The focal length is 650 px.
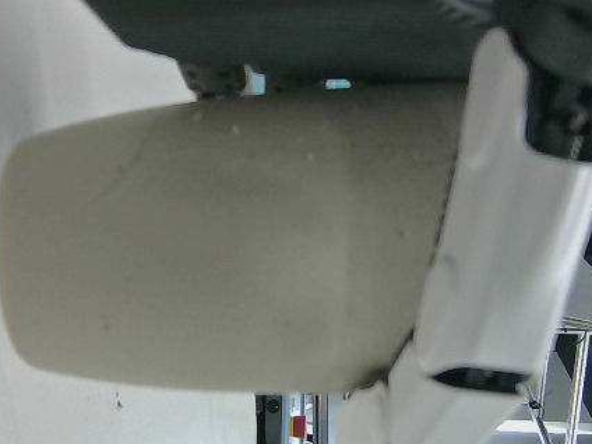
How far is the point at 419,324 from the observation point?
0.138 m

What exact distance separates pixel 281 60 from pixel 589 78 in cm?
6.5

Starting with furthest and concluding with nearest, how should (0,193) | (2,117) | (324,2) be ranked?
1. (2,117)
2. (0,193)
3. (324,2)

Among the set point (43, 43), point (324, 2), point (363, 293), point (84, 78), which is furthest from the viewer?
point (84, 78)

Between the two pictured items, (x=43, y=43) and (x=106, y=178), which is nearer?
(x=106, y=178)

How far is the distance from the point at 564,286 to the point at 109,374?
117mm

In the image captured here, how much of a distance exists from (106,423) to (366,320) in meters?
0.219

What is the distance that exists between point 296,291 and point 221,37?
58mm

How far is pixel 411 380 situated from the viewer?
0.143 meters

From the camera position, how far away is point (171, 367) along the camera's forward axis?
0.164 metres

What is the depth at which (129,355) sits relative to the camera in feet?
0.535

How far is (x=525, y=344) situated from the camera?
5.13 inches

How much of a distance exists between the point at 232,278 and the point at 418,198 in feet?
0.153

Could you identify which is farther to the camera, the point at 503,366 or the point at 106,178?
the point at 106,178

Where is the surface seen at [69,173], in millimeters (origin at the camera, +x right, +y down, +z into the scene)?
(-58, -12, 166)

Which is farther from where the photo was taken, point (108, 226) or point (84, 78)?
point (84, 78)

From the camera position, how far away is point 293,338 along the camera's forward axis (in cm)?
15.2

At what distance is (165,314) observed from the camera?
0.155 metres

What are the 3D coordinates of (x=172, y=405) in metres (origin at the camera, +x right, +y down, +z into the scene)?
(-0.081, 0.121, 0.421)

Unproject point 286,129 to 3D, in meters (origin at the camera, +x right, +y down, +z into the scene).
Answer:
(-0.002, -0.022, 0.157)

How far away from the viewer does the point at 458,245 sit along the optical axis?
4.95 inches

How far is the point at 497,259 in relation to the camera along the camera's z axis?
0.121 meters
